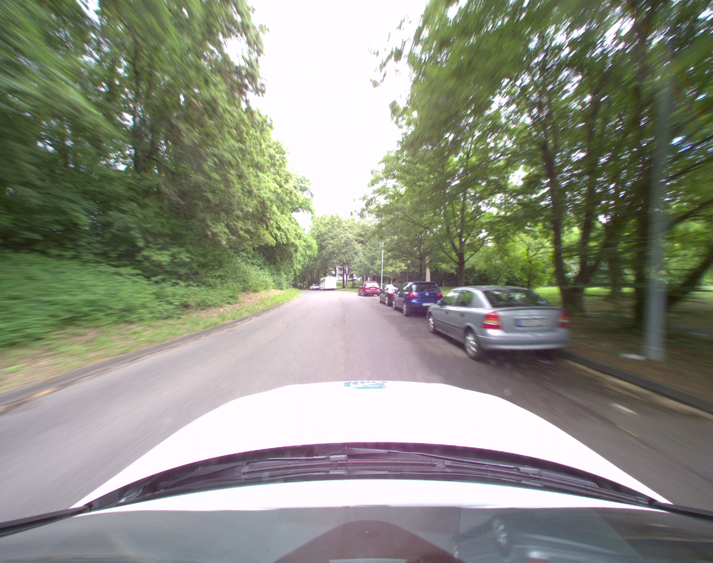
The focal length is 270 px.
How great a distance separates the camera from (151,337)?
6.21 meters

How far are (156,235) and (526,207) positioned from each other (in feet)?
42.8

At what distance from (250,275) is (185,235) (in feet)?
24.5

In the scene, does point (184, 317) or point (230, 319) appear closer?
point (184, 317)

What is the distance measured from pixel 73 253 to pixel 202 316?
410cm

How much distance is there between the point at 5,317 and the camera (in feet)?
15.6

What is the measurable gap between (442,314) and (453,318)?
0.83 metres

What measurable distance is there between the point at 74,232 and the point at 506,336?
514 inches

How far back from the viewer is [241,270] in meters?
18.5

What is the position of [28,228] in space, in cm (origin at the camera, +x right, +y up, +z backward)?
(-897, 137, -718)

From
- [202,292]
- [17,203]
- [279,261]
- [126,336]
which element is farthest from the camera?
[279,261]

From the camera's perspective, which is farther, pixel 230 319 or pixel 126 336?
pixel 230 319

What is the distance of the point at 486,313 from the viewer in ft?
15.7

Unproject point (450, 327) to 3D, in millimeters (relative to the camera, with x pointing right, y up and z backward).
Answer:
(2129, -1128, -6385)

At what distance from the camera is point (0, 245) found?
22.4 ft

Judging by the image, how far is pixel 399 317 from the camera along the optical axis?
37.1 ft

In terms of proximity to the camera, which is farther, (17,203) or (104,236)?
(104,236)

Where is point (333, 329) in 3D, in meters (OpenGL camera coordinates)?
(-0.90, -1.57, -8.61)

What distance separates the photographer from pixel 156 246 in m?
9.85

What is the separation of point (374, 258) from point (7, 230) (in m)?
34.2

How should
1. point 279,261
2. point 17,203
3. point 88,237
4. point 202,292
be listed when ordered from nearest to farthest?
point 17,203 < point 88,237 < point 202,292 < point 279,261

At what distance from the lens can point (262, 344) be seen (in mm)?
6695

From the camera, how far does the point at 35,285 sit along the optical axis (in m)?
6.10
